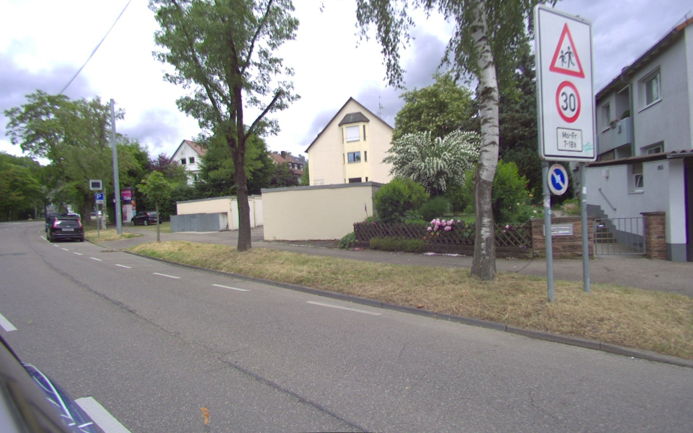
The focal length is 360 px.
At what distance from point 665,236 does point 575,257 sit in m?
1.86

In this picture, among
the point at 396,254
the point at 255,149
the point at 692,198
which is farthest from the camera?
the point at 255,149

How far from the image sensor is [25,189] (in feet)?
250

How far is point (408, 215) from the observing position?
48.6ft

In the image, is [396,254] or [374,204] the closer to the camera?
[396,254]

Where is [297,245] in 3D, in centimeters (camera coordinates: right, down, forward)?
(-182, 124, 1505)

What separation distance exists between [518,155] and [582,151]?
14.5 m

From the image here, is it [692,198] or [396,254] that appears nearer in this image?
[692,198]

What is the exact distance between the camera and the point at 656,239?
8.18 meters

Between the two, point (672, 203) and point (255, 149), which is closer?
point (672, 203)

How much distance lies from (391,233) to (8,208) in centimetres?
9748

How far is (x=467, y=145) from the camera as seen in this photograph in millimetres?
16551

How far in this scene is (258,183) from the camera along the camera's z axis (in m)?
40.6

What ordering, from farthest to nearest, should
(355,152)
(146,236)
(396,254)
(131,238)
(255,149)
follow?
(355,152) → (146,236) → (131,238) → (255,149) → (396,254)

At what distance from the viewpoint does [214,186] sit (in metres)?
39.6

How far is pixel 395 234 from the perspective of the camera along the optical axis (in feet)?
41.0

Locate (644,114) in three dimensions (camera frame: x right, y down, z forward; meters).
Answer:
(12.40, -4.01, 14.74)

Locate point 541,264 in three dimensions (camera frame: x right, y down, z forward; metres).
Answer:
(4.59, 1.10, 8.23)

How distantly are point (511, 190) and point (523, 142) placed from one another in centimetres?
1006

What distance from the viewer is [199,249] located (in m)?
14.1

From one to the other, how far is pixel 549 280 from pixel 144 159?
4871 cm

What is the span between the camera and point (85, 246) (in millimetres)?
20594

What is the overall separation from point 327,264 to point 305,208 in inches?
309
